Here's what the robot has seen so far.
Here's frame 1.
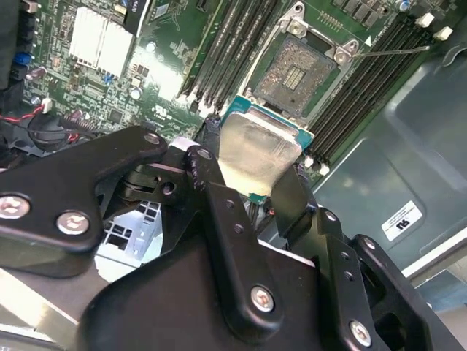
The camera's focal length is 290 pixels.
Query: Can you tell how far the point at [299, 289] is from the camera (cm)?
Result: That's 7.9 centimetres.
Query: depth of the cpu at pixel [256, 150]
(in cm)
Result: 14.5 centimetres, roughly.
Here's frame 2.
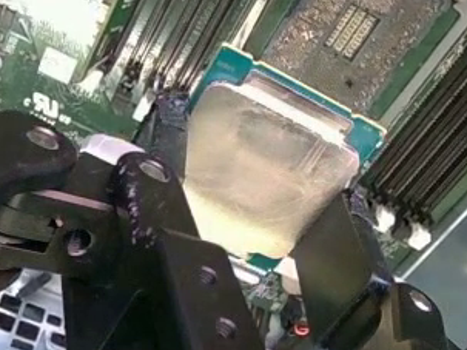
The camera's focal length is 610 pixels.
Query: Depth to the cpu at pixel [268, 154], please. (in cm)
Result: It's about 14.5 centimetres away.
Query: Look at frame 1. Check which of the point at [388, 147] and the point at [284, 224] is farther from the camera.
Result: The point at [388, 147] is deeper.
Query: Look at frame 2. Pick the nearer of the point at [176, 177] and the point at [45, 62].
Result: The point at [176, 177].
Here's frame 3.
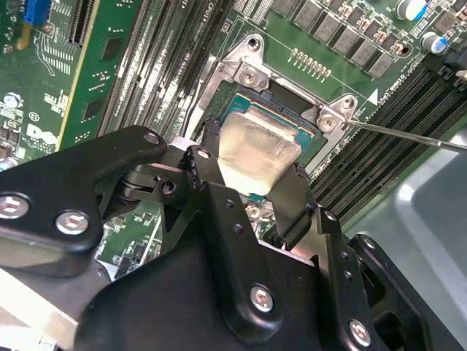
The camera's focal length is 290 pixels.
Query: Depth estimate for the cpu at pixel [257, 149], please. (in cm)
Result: Depth: 14.6 centimetres.
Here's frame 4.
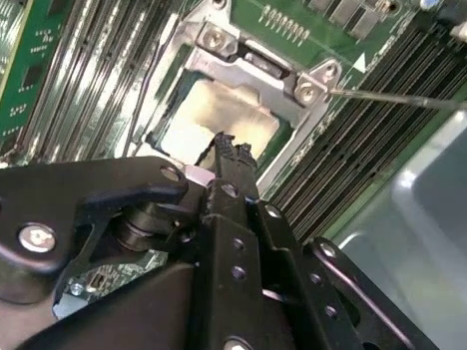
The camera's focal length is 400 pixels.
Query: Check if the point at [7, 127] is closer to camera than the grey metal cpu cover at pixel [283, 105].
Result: Yes
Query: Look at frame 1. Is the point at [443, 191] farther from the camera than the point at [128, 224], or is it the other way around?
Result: The point at [128, 224] is more distant.
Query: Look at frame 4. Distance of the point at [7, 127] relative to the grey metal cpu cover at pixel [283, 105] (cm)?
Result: The distance is about 11.5 centimetres.
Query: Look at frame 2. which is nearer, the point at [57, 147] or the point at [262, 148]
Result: The point at [57, 147], it seems.
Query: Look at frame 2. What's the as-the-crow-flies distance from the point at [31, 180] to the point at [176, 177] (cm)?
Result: Somewhere around 2.9 centimetres.
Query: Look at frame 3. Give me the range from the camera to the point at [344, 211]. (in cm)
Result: That's 18.6 centimetres.
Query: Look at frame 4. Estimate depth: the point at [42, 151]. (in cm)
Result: 17.9 centimetres from the camera.
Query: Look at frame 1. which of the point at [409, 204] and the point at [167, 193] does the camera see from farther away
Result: The more distant is the point at [409, 204].
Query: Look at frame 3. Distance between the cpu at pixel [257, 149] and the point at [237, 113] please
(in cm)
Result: Best guess: 2.1 centimetres.
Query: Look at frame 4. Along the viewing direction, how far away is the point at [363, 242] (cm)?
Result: About 20.9 centimetres.
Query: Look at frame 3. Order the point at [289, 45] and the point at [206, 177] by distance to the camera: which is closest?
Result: The point at [206, 177], I think.
